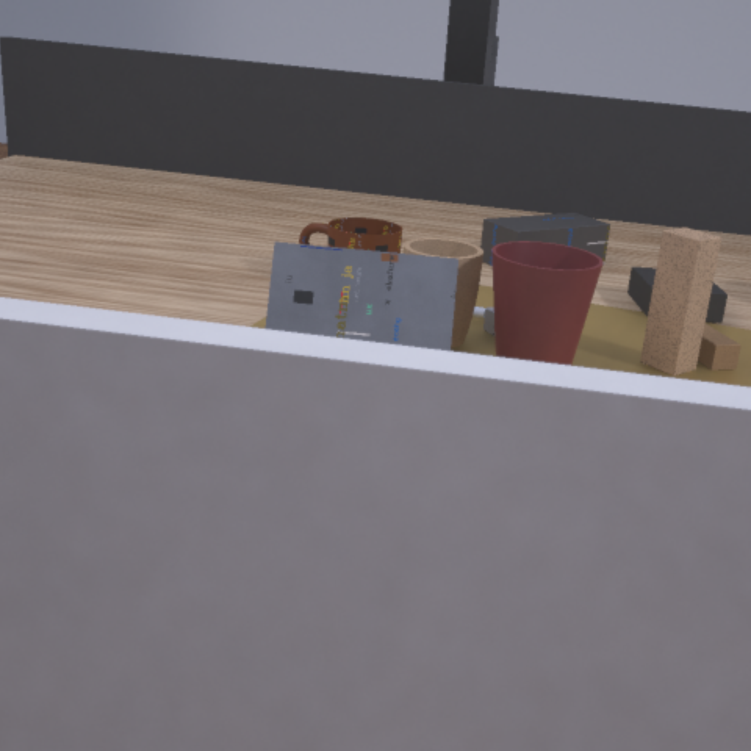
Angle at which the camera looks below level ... 22°
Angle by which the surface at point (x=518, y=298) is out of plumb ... 8°
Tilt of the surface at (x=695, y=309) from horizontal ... 89°
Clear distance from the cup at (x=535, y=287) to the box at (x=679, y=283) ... 5.1 cm
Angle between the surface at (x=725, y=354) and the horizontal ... 89°
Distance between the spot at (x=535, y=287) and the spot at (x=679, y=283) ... 12.7 cm
